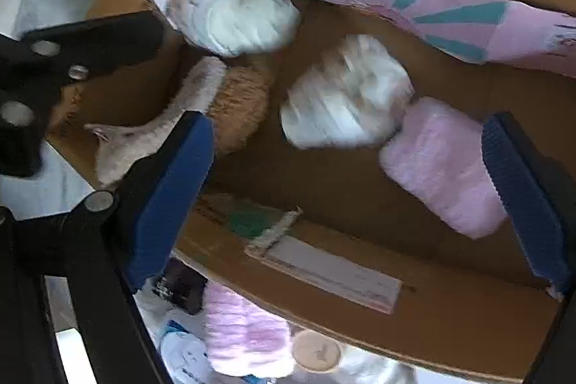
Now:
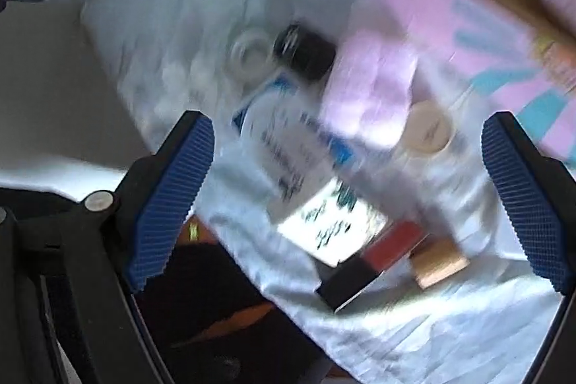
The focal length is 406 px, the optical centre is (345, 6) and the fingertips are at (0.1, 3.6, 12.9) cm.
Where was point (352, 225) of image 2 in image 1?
out of view
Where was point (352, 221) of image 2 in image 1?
out of view
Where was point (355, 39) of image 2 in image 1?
[212, 294]
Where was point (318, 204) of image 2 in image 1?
out of view
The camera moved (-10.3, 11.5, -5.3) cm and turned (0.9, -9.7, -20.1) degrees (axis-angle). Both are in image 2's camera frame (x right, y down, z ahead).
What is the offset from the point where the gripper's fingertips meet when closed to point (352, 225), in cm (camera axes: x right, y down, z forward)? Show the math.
In image 1: out of view, so can't triangulate
Estimated depth ≈ 20.1 cm
Right of the camera ≈ 0.4 cm
Down from the camera ≈ 12.1 cm
From the fingertips = (right, down, depth) - fingertips = (0.4, 12.1, 20.1) - (0.1, 3.6, 12.9) = (0.3, 8.5, 7.2) cm
Between the fingers? no
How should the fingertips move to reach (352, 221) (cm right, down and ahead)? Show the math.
In image 1: out of view, so can't triangulate
Estimated depth ≈ 20.0 cm
Right of the camera ≈ 0.4 cm
Down from the camera ≈ 11.8 cm
From the fingertips = (right, down, depth) - fingertips = (0.4, 11.8, 20.0) - (0.1, 3.6, 12.9) = (0.3, 8.2, 7.1) cm
Between the fingers? no
